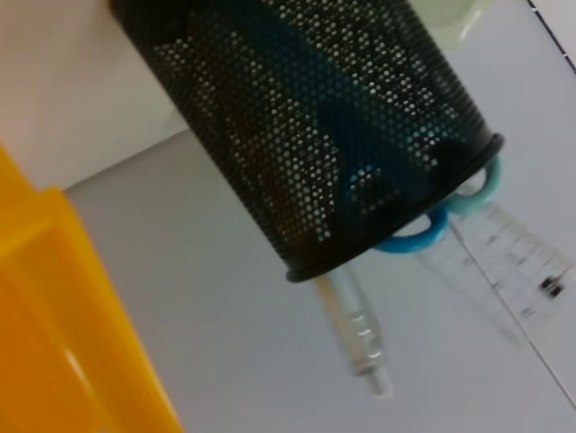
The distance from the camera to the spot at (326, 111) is 15 centimetres.
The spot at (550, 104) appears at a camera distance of 69 centimetres.
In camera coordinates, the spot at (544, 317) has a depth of 55 centimetres.
